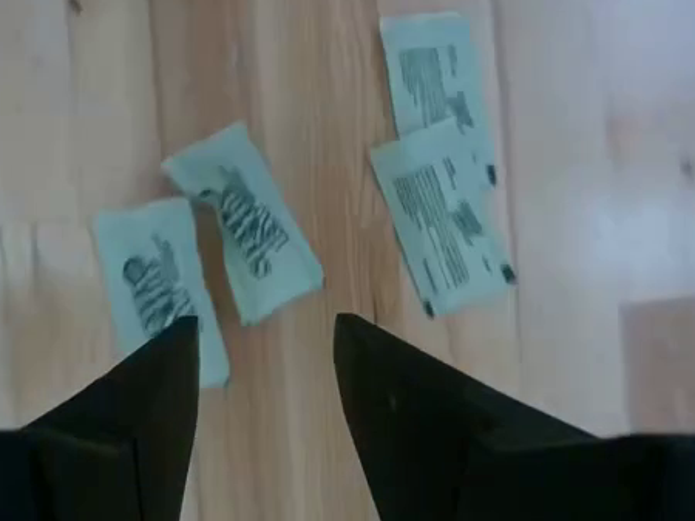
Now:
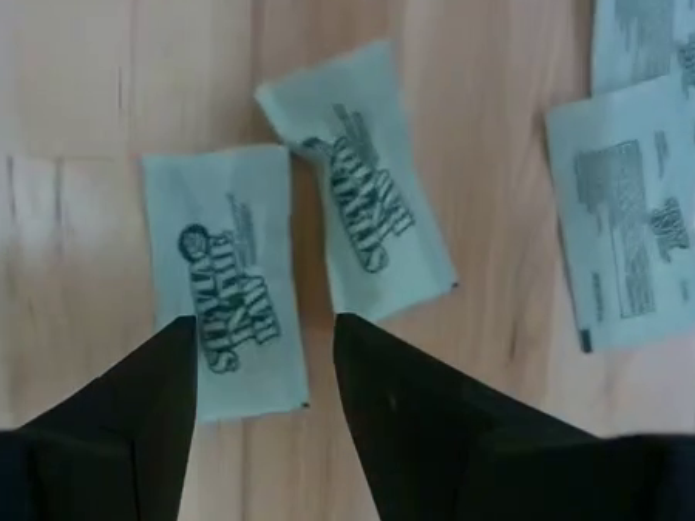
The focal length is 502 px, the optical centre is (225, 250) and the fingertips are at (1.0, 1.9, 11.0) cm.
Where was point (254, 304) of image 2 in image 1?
[182, 308]
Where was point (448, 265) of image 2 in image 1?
[317, 265]
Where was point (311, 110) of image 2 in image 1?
[203, 171]
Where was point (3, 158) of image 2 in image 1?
out of view
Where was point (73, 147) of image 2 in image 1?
[41, 215]
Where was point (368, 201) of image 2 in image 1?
[250, 228]
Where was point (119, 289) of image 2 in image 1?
[84, 309]
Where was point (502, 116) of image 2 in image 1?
[340, 158]
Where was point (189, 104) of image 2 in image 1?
[119, 177]
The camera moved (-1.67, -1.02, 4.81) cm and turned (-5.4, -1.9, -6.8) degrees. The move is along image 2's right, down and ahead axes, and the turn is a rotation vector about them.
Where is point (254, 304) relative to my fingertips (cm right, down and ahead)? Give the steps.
Same point in image 1: (182, 308)
Lens distortion: small
With the camera's turn undone = (182, 308) rotated by (5.4, 1.9, 6.8) degrees = (195, 256)
Disparity in x = 195 − 254 = -59 px
Pixels from centre = 195 − 225 = -30 px
Depth = (focal length × move right − pixels from centre × move ahead) ÷ disparity = (502 × (-1.67) − (-30) × 4.81) ÷ (-59) = (-838.34 − (-144.3)) ÷ (-59) = -694.04 ÷ (-59) = 11.8 cm
Right of the camera = (x − centre x) × depth ÷ focal length = (254 − 225) × 11.8 ÷ 502 = 0.7 cm
Down from the camera = (y − centre y) × depth ÷ focal length = (304 − 250) × 11.8 ÷ 502 = 1.3 cm
Offset = (right, down, depth) − fingertips = (0.7, 1.3, 11.8) − (1.0, 1.9, 11.0) = (-0.3, -0.6, 0.8) cm
Between the fingers? maybe
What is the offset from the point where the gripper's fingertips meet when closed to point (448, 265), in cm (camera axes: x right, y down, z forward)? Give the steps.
Same point in image 1: (317, 265)
Lens distortion: small
With the camera's turn undone = (317, 265) rotated by (5.4, 1.9, 6.8) degrees = (335, 230)
Disparity in x = 335 − 448 = -113 px
Pixels from centre = 335 − 225 = 110 px
Depth = (focal length × move right − pixels from centre × move ahead) ÷ disparity = (502 × (-1.67) − 110 × 4.81) ÷ (-113) = (-838.34 − 529.1) ÷ (-113) = -1367.44 ÷ (-113) = 12.1 cm
Right of the camera = (x − centre x) × depth ÷ focal length = (448 − 225) × 12.1 ÷ 502 = 5.4 cm
Down from the camera = (y − centre y) × depth ÷ focal length = (265 − 250) × 12.1 ÷ 502 = 0.4 cm
Offset = (right, down, depth) − fingertips = (5.4, 0.4, 12.1) − (1.0, 1.9, 11.0) = (4.4, -1.5, 1.1) cm
Between the fingers? no
